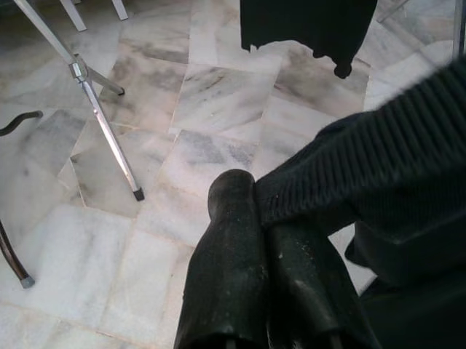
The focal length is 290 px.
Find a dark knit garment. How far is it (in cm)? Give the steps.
Location: (266, 27)
Opposite edges: (242, 39), (363, 39)
Span in the image = 363 - 242 = 121 px
True span ≈ 33.8 cm
Distance = focal length · true span / span in the image = 290 · 33.8 / 121 = 81.0 cm
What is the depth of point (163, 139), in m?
0.91
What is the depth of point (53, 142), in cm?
93.1
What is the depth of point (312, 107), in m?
0.94
